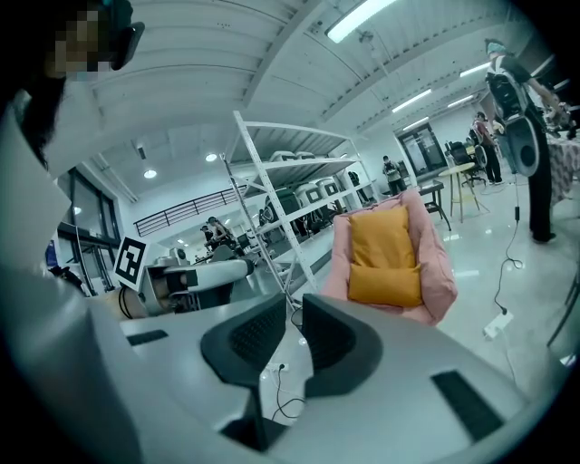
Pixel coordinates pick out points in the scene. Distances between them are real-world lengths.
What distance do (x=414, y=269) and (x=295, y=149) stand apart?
74.93 inches

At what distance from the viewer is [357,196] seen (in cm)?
257.5

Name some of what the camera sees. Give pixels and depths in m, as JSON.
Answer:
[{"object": "taller rectangular cushion", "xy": [381, 238], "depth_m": 0.685}]

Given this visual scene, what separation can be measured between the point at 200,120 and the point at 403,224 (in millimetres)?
2538

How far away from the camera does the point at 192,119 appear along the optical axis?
1.274 meters

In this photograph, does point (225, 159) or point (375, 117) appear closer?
point (225, 159)

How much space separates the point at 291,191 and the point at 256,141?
2.101ft

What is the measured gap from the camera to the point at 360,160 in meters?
2.044

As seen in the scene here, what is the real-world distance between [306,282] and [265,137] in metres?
1.729

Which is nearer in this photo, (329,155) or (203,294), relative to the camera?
(203,294)

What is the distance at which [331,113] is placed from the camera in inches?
96.99

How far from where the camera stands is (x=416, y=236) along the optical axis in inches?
23.76

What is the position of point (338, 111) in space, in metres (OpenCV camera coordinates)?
(0.959, -2.529, 2.334)

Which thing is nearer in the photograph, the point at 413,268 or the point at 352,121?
the point at 413,268

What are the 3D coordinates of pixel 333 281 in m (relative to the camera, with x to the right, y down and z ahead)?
(0.224, 0.299, 0.721)

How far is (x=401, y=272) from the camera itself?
0.500 m

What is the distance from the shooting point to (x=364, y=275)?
62.2 centimetres

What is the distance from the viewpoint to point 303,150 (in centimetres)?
190.8
